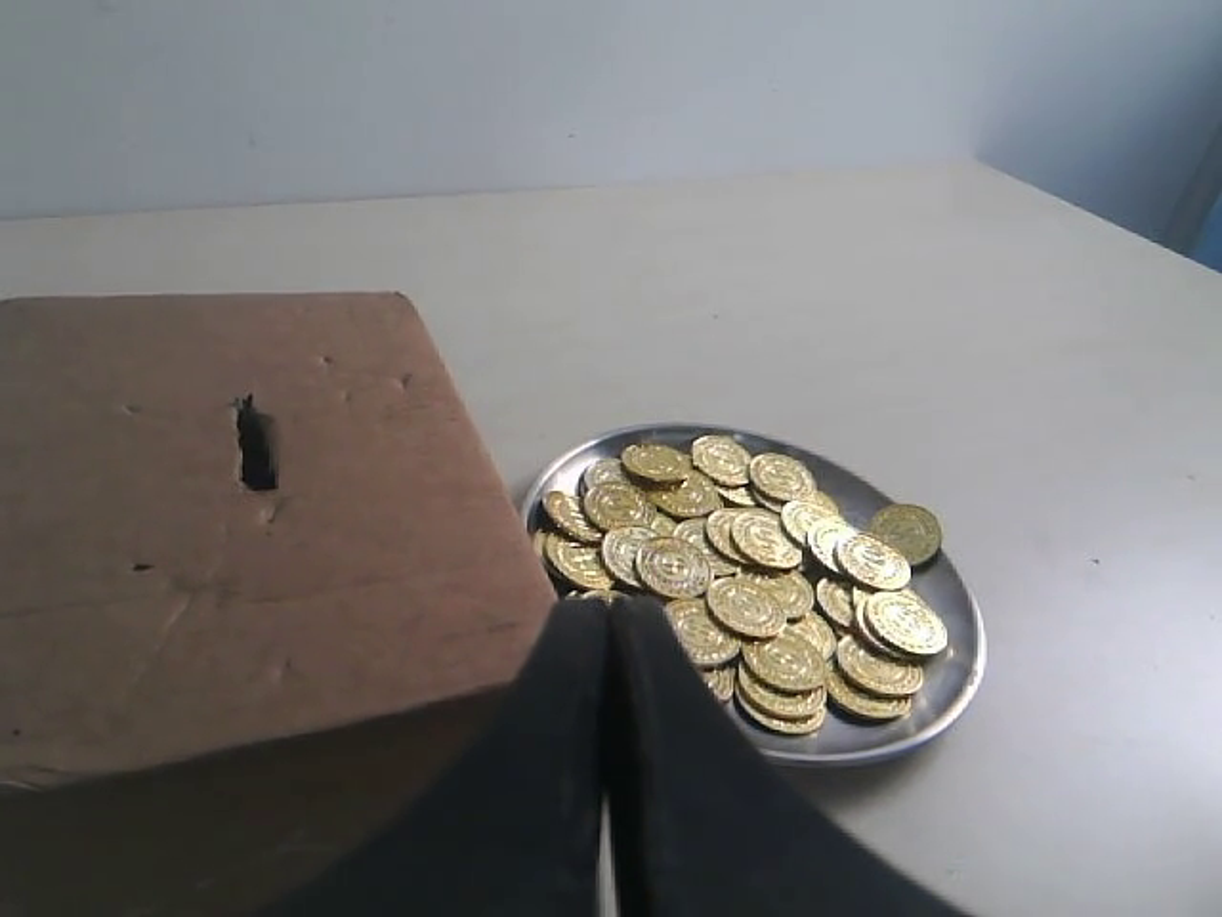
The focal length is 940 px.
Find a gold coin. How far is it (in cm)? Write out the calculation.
Pixel: (745, 606)
Edge pixels: (709, 590), (781, 626)
Span in pixels = √((781 - 709)² + (626 - 590)²) = 80 px
True span ≈ 3.3 cm
Distance = focal length × true span / span in pixels = 940 × 3.3 / 80 = 38.8 cm
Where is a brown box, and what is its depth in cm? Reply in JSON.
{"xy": [243, 667], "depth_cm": 20.4}
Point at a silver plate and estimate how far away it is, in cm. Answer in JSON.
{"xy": [951, 677], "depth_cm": 38.2}
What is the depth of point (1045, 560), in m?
0.477
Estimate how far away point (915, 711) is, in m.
0.367
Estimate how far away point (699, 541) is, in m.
0.429
